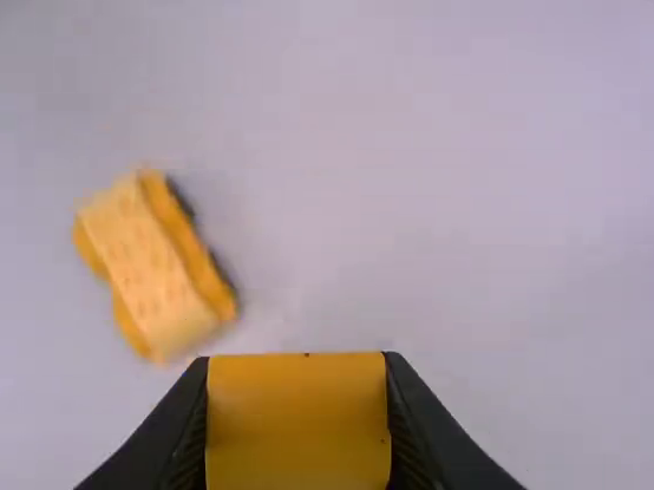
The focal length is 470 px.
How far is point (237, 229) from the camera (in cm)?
26.9
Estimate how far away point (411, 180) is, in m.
0.27
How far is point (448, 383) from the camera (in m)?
0.25
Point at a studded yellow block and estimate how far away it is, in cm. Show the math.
Location: (136, 236)
Edge pixels: (105, 191), (195, 343)
Apparent size = √((195 - 105)² + (343 - 191)²) = 177 px
Physical size ≈ 8.9 cm
Distance from the camera = focal length × physical size / apparent size = 470 × 8.9 / 177 = 23.6 cm
